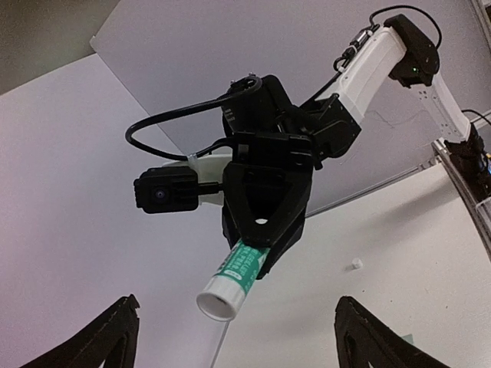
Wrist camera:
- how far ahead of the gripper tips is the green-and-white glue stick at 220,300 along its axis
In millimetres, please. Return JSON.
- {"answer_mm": 10}
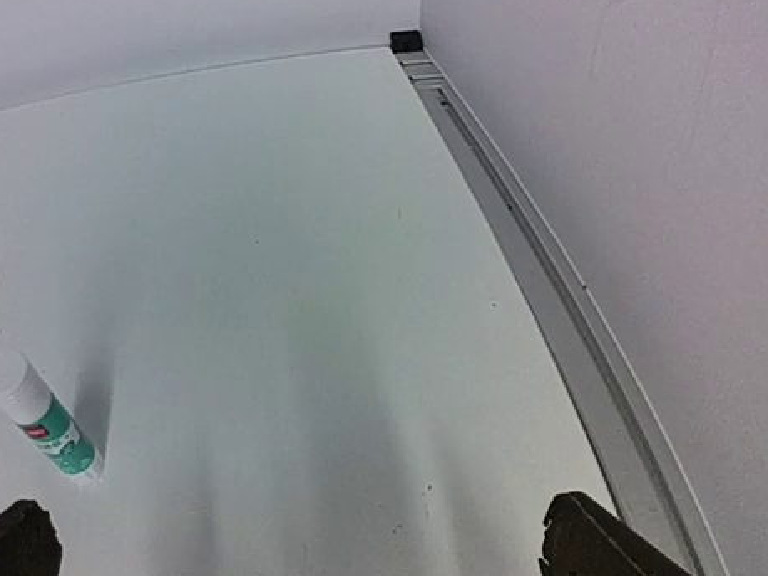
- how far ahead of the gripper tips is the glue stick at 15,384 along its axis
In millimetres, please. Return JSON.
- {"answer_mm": 82}
